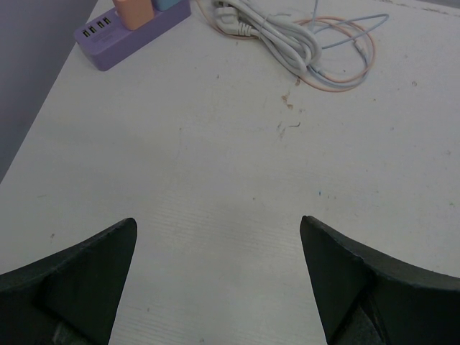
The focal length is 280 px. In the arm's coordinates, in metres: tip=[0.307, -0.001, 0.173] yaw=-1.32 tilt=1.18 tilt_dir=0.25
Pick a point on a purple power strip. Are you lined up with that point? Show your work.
Purple power strip: pixel (129, 32)
Spot straight below the gripper: (221, 247)
Error right in the picture ≈ -0.122 m
Error up in the picture ≈ 0.260 m
Picture right, in the arm's axes = (cos(yaw), sin(yaw)) = (cos(-1.32), sin(-1.32)) = (0.248, -0.969)
Picture up, in the arm's axes = (-sin(yaw), cos(yaw)) = (0.969, 0.248)
Move = error right × picture right + error up × picture up = -0.122 × (0.248, -0.969) + 0.260 × (0.969, 0.248) = (0.222, 0.183) m
Target = tip + move = (0.307, -0.001) + (0.222, 0.183) = (0.529, 0.182) m
Distance to move = √(0.222² + 0.183²) = 0.288 m
Lined up (within 0.02 m)? 0.288 ≥ 0.02, so no
